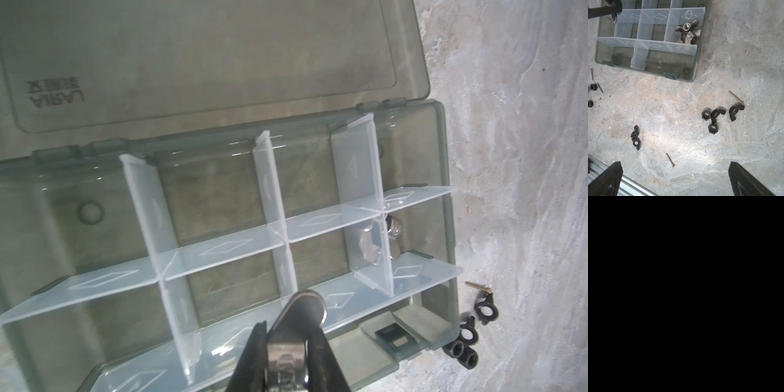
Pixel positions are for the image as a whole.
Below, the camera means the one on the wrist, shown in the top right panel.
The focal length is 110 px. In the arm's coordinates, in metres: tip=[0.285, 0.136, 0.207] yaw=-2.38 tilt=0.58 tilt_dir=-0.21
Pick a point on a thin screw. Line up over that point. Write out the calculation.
Thin screw: pixel (736, 97)
Where the gripper would land: (700, 127)
Offset right in the picture: about 0.079 m
Offset up in the picture: about 0.067 m
Picture right, in the arm's axes = (cos(yaw), sin(yaw)) = (cos(-2.38), sin(-2.38)) = (-0.724, -0.690)
Picture up, in the arm's axes = (-sin(yaw), cos(yaw)) = (0.690, -0.724)
Move = offset right * picture right + offset up * picture up = 0.079 * (-0.724, -0.690) + 0.067 * (0.690, -0.724) = (-0.011, -0.103) m
Target = tip + move = (0.285, 0.136) + (-0.011, -0.103) = (0.274, 0.033) m
Distance to move = sqrt((-0.011)^2 + (-0.103)^2) = 0.104 m
Lined up before the move (within 0.02 m)? 0.104 >= 0.02, so no
